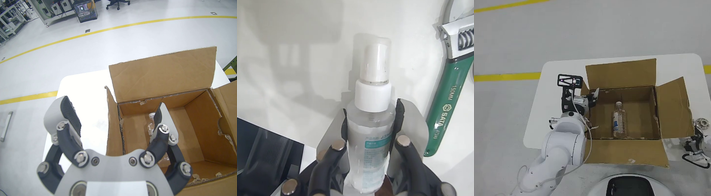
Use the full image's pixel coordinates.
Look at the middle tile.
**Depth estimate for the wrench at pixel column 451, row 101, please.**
The depth is 10.9 cm.

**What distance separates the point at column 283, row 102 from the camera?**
Somewhere near 14.5 cm.

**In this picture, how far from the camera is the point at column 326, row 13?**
10.7 cm.

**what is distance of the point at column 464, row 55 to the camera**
Approximately 9.5 cm.

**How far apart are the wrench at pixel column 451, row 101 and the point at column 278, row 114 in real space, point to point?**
I'd say 17.0 cm.

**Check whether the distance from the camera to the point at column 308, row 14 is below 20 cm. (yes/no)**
Yes.

